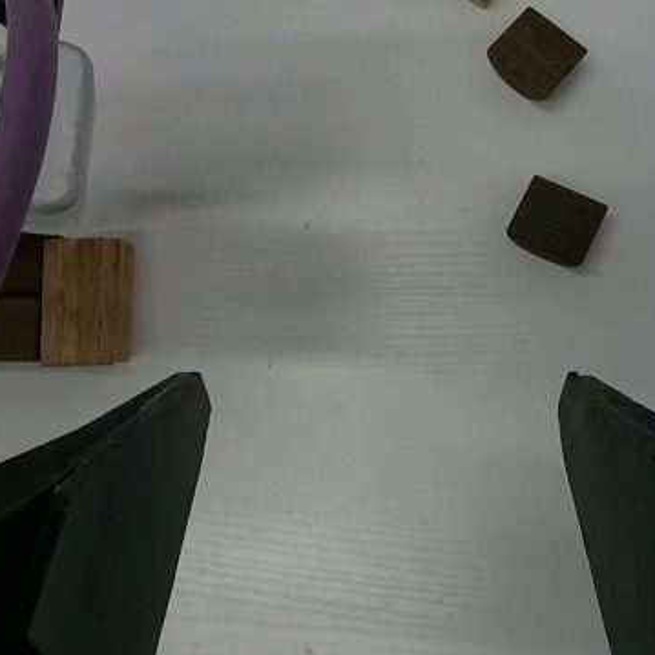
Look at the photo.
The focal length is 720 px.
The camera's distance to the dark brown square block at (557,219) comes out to 31.2cm.
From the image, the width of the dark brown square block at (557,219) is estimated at 3.4cm.
